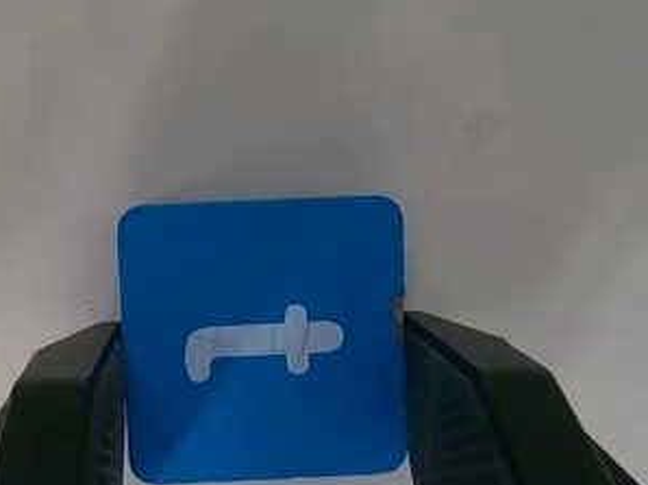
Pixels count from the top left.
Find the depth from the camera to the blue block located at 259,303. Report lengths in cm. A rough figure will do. Approximately 10 cm.
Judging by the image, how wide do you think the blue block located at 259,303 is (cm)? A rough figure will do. It measures about 3 cm.
